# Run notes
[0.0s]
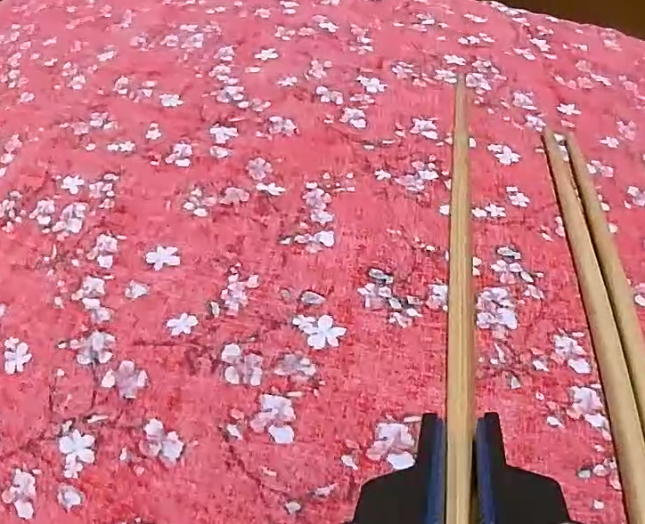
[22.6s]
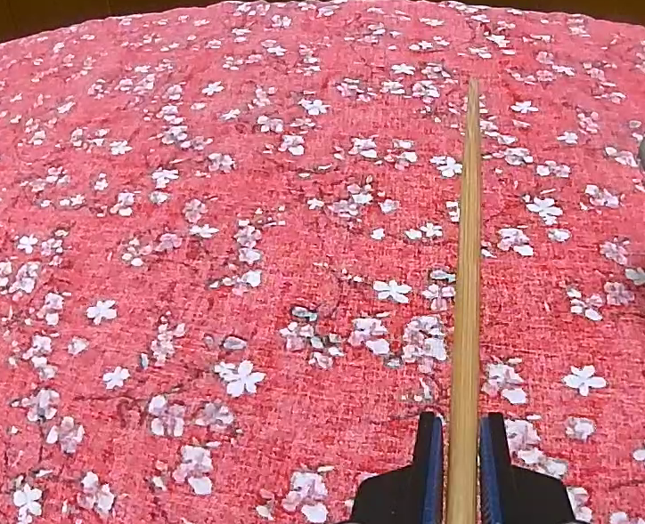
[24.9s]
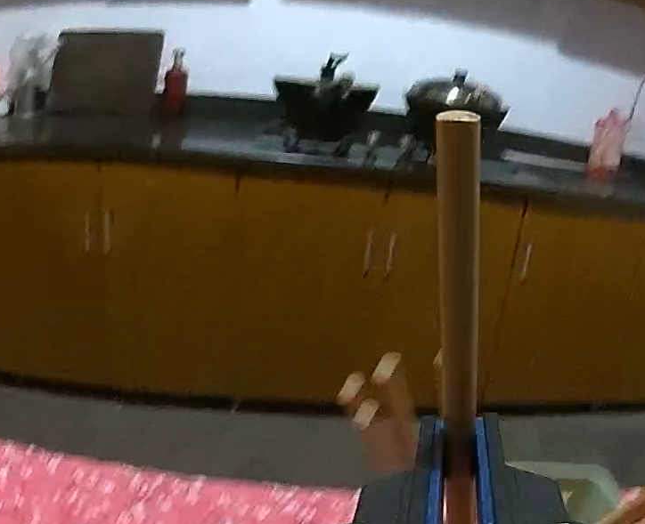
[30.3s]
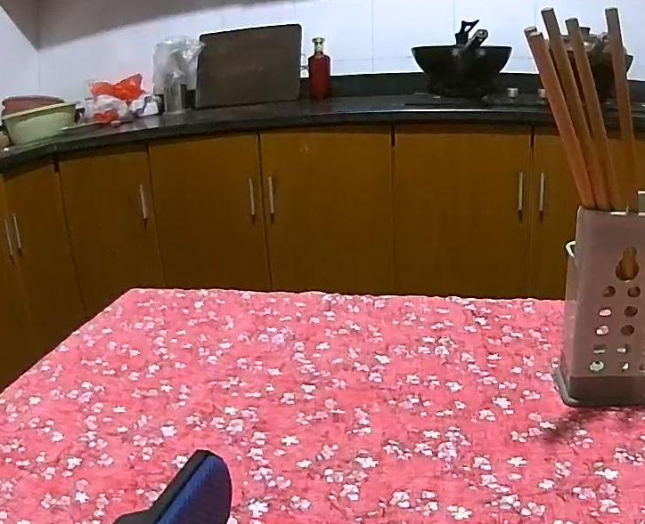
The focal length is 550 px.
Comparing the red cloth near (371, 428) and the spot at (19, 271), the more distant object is the spot at (19, 271).
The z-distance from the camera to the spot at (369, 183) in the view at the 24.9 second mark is 54 in.
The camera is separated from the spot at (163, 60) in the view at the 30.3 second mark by 79 in.
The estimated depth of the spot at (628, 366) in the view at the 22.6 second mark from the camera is 5 in.
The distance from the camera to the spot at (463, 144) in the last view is 56 in.
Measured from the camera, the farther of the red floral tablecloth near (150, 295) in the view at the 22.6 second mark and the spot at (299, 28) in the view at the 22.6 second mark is the spot at (299, 28) in the view at the 22.6 second mark.
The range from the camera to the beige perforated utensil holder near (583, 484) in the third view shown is 12 in.
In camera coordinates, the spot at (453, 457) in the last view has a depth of 12 in.
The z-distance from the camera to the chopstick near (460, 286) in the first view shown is 6 in.
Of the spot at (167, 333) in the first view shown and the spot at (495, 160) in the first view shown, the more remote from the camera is the spot at (495, 160) in the first view shown.
